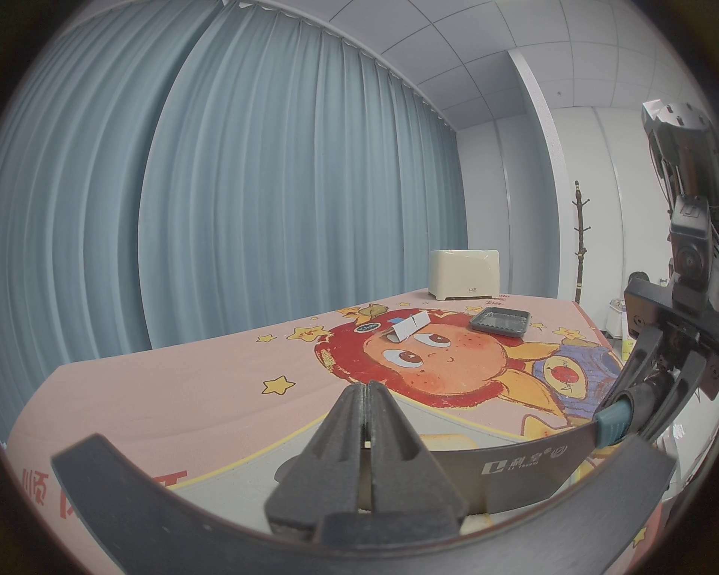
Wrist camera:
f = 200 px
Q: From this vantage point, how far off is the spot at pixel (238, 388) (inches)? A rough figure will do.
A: 7 in
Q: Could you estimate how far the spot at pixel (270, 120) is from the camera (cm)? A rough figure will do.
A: 77 cm
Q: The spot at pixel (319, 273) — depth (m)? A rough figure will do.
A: 1.03 m
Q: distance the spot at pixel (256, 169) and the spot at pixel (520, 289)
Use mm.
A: 2836 mm
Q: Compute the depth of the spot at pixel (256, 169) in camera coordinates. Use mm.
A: 772 mm
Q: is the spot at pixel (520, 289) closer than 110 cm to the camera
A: Nope
